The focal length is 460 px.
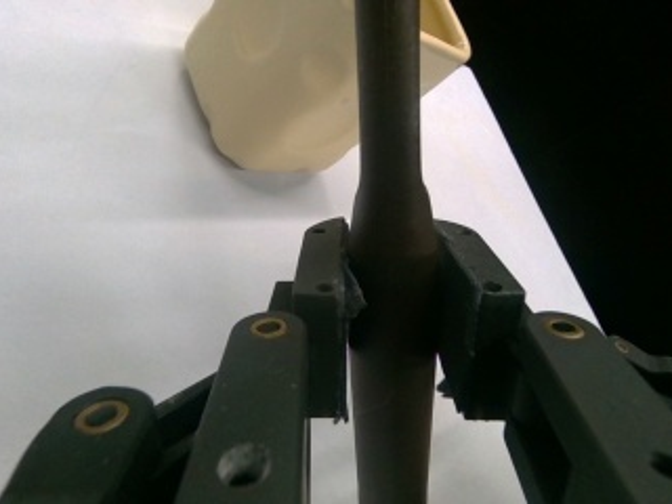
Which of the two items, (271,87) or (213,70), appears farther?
(213,70)

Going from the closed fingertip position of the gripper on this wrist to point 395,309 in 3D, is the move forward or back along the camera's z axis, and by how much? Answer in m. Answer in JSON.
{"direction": "back", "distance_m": 0.022}

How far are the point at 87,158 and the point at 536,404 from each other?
0.183 meters

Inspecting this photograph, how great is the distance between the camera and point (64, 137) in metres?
0.179

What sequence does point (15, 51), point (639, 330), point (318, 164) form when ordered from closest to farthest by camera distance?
1. point (15, 51)
2. point (318, 164)
3. point (639, 330)

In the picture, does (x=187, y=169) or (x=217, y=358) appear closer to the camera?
(x=217, y=358)

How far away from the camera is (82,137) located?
185mm

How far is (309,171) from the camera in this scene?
25.9 cm

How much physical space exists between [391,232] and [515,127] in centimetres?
123.9

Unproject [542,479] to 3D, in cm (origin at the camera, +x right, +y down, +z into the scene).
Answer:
(3.0, 3.3, 6.6)

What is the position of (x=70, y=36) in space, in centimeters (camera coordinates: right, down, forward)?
(-11.7, -9.5, 20.1)

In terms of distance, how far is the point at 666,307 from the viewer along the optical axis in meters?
0.985

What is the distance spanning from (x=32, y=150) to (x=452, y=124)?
1.255ft

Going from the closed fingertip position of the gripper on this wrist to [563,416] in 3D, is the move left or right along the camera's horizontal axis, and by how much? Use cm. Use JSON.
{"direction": "right", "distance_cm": 1.8}

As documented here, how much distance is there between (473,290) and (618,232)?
1150 millimetres

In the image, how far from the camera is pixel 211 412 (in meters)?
0.055

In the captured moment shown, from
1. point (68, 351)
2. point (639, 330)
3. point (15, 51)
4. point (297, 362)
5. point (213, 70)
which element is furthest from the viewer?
point (639, 330)

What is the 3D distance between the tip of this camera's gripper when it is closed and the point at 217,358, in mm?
102

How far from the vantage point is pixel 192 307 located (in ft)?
0.612

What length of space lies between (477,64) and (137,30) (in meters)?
1.194

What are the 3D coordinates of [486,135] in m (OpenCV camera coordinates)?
(0.170, -0.132, 0.514)

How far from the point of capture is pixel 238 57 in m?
0.200

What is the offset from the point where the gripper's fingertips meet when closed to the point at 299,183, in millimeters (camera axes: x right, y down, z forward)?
(-32, -42, 153)

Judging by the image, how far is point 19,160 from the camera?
0.164m

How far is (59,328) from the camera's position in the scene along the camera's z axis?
151 millimetres

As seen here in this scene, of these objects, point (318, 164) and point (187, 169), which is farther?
point (318, 164)

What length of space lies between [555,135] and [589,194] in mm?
168
